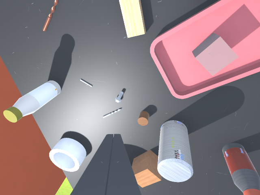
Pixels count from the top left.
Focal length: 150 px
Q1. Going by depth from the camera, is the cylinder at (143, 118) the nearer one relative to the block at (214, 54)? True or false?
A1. False

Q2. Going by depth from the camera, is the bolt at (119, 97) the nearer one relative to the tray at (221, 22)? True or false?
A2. False

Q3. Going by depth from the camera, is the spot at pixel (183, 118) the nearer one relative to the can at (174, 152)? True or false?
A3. False

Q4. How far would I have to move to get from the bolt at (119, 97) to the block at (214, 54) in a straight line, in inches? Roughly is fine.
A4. About 9 in

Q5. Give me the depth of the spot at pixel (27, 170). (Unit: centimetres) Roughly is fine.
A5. About 68 cm

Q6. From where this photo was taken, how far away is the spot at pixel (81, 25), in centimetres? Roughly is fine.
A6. About 31 cm

